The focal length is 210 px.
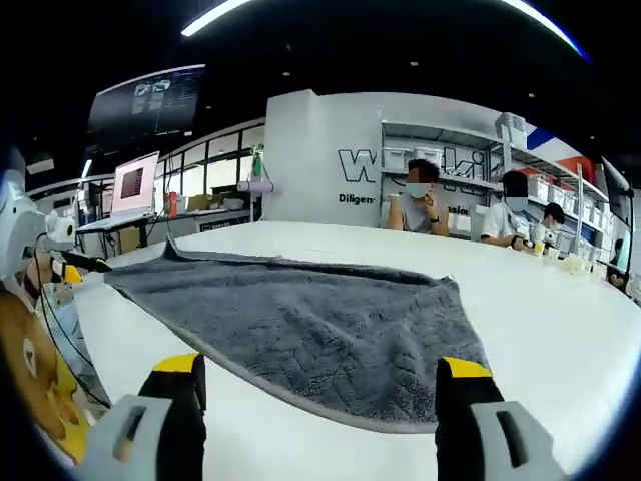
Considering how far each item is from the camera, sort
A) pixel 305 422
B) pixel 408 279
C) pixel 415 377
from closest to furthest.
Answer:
pixel 305 422
pixel 415 377
pixel 408 279

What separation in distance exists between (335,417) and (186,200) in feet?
10.972

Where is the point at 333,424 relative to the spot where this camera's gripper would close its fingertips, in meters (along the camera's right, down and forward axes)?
(-0.004, 0.065, -0.010)

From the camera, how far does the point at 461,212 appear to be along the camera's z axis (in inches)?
98.29

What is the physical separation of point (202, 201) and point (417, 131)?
10.542ft

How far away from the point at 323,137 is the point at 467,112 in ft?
8.159

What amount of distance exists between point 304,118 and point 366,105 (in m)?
1.001

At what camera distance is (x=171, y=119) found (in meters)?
0.534

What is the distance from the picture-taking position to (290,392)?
0.143m

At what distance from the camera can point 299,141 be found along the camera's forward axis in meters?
2.991

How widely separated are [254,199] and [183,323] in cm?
313.4

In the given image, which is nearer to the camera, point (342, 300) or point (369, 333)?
point (369, 333)

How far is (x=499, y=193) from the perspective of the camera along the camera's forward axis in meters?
2.312

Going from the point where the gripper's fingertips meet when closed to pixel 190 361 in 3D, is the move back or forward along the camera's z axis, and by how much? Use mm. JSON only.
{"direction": "back", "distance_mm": 46}

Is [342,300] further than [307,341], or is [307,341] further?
[342,300]

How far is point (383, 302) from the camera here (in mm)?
288

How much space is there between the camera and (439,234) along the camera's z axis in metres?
1.567

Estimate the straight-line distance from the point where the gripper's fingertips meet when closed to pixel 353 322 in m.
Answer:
0.119

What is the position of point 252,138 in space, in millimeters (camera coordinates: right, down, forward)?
(-1386, -2385, 3569)

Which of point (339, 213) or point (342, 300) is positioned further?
point (339, 213)

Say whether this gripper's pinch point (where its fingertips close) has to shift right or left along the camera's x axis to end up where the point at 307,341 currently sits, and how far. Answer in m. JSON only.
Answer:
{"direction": "left", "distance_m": 0.026}

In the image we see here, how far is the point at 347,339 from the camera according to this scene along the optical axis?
206 mm

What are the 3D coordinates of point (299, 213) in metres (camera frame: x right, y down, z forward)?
(-0.355, -0.701, 3.288)

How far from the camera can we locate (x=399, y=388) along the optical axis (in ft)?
0.454

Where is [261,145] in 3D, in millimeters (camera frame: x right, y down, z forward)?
(-1126, -2097, 3426)

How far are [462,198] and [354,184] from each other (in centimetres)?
167.5

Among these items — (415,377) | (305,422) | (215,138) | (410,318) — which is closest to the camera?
(305,422)
